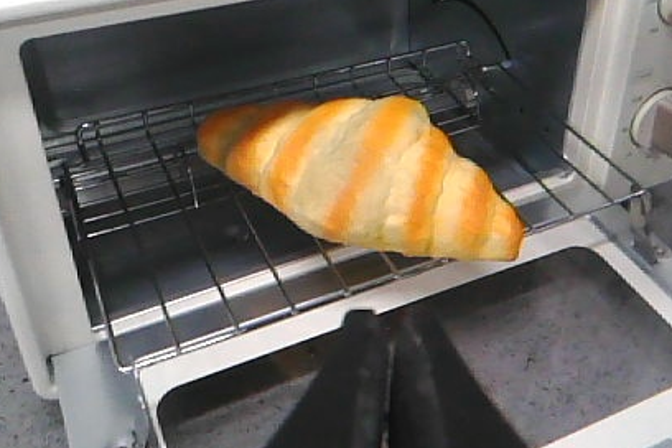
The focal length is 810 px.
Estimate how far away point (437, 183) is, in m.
0.332
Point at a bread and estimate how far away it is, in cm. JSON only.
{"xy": [359, 170], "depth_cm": 33.0}
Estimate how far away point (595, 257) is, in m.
0.409
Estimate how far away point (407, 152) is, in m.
0.336
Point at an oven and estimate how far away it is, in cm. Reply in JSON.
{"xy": [183, 326], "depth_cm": 36.0}
